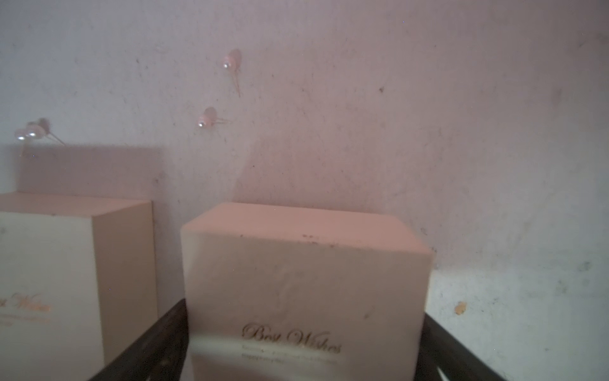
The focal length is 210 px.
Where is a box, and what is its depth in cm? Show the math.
Position in the image: (305, 332)
Endpoints: (185, 292), (426, 291)
Size in the image = sqrt((426 - 185)**2 + (292 - 291)**2) = 241 px
Physical size ~ 8.8 cm
Depth = focal length * physical size / size in the image = 210 * 8.8 / 241 = 7.7 cm
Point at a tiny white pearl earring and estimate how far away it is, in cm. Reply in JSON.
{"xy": [231, 62], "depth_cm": 10.9}
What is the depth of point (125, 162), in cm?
12.4
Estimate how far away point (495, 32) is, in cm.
10.1
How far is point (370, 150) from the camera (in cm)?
11.3
